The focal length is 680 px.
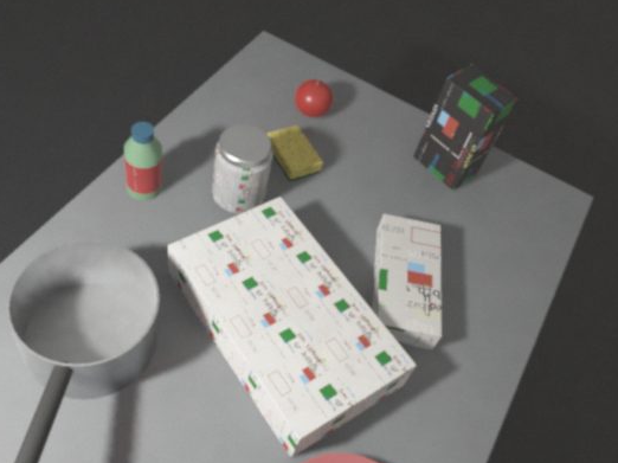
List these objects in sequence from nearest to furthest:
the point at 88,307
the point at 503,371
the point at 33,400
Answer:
the point at 33,400, the point at 88,307, the point at 503,371

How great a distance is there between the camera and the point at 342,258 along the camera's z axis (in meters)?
1.00

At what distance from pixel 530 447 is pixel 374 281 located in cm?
84.3

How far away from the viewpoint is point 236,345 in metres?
0.81

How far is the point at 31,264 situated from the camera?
2.607 feet

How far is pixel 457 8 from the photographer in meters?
2.61

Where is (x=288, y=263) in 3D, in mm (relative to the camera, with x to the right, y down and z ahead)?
(-28, 42, 898)

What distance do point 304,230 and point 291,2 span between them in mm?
1728

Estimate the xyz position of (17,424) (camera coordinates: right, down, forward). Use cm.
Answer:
(-33.6, 22.3, 77.2)

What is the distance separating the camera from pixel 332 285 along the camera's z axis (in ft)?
2.91

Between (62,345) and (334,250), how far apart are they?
0.40m

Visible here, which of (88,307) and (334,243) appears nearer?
(88,307)

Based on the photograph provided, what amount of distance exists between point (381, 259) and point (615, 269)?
4.106 feet

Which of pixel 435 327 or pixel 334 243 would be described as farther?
pixel 334 243

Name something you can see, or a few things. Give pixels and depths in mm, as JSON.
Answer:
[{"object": "pot", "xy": [77, 326], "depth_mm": 854}, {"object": "box", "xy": [463, 126], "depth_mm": 1034}]

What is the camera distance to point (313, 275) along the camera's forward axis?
0.89m

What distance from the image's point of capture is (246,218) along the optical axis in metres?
0.93

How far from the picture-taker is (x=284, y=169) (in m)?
1.07
